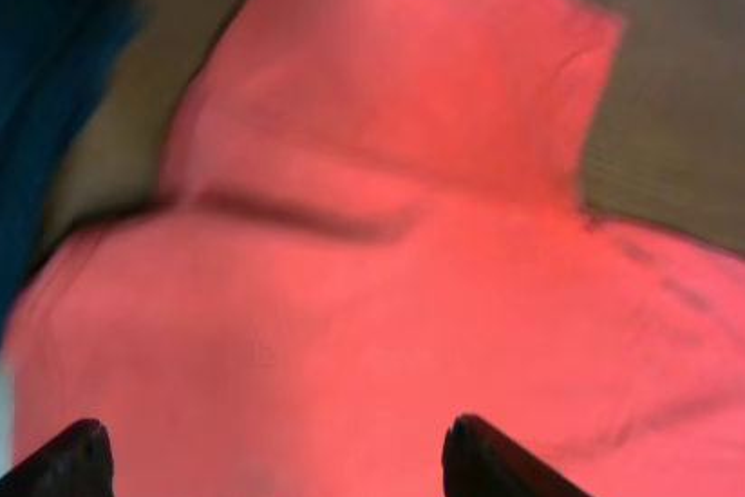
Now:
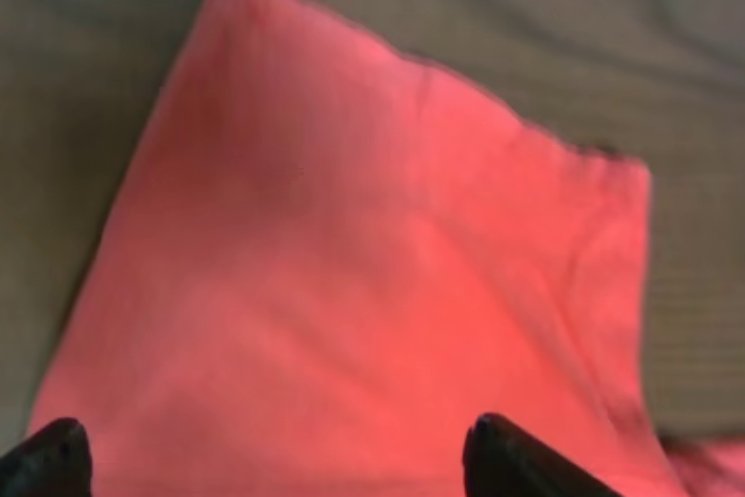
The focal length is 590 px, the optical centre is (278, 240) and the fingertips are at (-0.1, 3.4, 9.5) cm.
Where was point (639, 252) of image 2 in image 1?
[600, 80]
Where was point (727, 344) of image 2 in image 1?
[642, 160]
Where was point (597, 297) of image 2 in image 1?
[566, 99]
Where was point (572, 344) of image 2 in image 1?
[541, 125]
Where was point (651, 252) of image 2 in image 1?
[608, 83]
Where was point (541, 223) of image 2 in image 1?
[540, 42]
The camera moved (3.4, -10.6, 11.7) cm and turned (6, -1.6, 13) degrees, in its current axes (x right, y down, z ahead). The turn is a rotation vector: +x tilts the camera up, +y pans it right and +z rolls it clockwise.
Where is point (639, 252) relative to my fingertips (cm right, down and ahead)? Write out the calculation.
Match in image 1: (600, 80)
Lens distortion: small
Corrected for the turn = (600, 80) rotated by (-6, 1.6, -13) degrees = (575, 74)
Disparity in y = 74 - 252 = -178 px
Pixels from centre = 74 - 240 = -166 px
Depth = (focal length × move down - pixels from centre × move ahead) / disparity = (590 × (-10.6) - (-166) × 11.7) / (-178) = (-6254 - (-1942.2)) / (-178) = -4311.8 / (-178) = 24.2 cm
Right of the camera ≈ 15.0 cm
Down from the camera ≈ 0.5 cm
Offset = (right, down, depth) - fingertips = (15.0, 0.5, 24.2) - (-0.1, 3.4, 9.5) = (15.1, -2.9, 14.7) cm
Between the fingers? no
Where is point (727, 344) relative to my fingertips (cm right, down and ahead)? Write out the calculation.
Match in image 1: (642, 160)
Lens distortion: small
Corrected for the turn = (642, 160) rotated by (-6, 1.6, -13) degrees = (638, 139)
Disparity in y = 139 - 344 = -205 px
Pixels from centre = 139 - 240 = -101 px
Depth = (focal length × move down - pixels from centre × move ahead) / disparity = (590 × (-10.6) - (-101) × 11.7) / (-205) = (-6254 - (-1181.7)) / (-205) = -5072.3 / (-205) = 24.7 cm
Right of the camera ≈ 19.1 cm
Down from the camera ≈ 4.4 cm
Offset = (right, down, depth) - fingertips = (19.1, 4.4, 24.7) - (-0.1, 3.4, 9.5) = (19.2, 1.0, 15.2) cm
Between the fingers? no
